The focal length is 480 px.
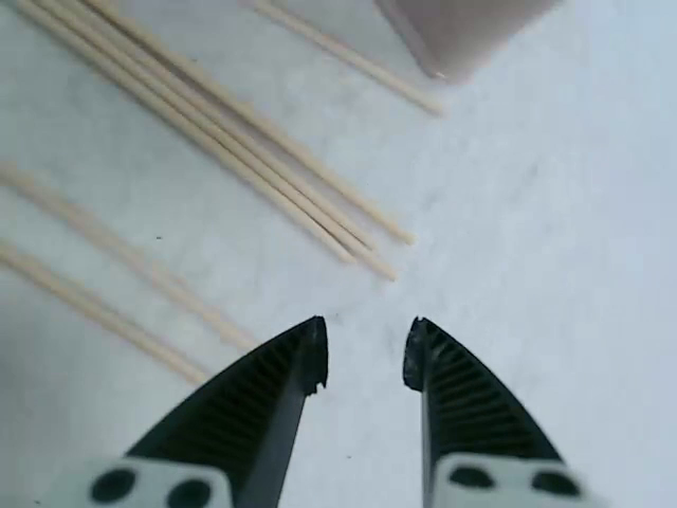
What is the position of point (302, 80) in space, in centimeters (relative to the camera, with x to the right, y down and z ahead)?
(-1.4, -7.8, 22.4)

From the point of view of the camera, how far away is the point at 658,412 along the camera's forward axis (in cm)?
31.1

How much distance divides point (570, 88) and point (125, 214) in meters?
0.250

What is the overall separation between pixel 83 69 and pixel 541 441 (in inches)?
8.06

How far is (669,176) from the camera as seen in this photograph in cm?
30.8

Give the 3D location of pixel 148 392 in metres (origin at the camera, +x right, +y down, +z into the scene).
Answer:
(-0.080, 0.063, 0.209)

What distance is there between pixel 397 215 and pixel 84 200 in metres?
0.142

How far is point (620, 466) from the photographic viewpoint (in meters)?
0.302

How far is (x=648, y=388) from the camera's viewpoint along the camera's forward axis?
1.009ft

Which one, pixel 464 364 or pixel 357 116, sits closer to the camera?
pixel 464 364

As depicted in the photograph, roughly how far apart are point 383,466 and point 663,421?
0.201 meters

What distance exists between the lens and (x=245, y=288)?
0.221 m

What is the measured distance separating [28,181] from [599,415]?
1.076 ft

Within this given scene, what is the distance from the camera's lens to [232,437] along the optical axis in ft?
0.286

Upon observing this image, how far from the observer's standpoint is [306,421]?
9.20 inches

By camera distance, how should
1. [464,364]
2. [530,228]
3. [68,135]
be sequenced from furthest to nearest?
[530,228] > [68,135] > [464,364]

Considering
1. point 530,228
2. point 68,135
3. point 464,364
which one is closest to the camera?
point 464,364

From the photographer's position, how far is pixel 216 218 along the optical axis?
0.704 ft

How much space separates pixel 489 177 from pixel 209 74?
0.500ft

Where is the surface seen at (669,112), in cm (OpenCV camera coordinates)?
(21.6, -8.6, 30.8)

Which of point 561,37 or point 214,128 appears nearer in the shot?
point 214,128

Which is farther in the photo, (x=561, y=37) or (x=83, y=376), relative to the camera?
(x=561, y=37)

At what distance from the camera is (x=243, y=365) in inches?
4.22
